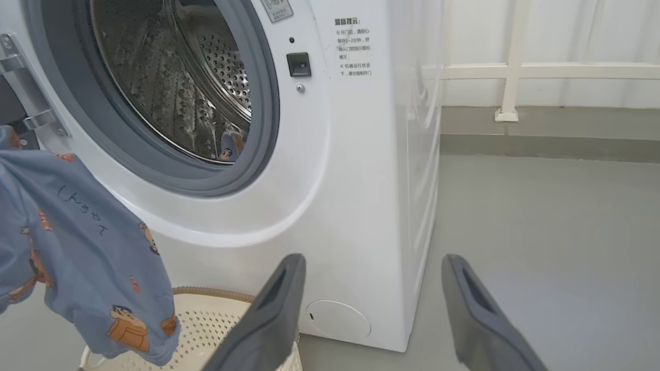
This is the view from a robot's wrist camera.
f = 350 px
**Is the white railing located at <614, 73> set back farther from the camera than the hanging garment located at <41, 237>?**
Yes

**Could you figure out which of point <558, 179> and point <503, 249> is farther away? Tell me briefly.**
Probably point <558, 179>.

**In three-dimensional space, how far apart are point <551, 119> and the hanging garment located at <41, 237> (inches)? Answer in a sentence.**
That's roughly 44.8 inches.

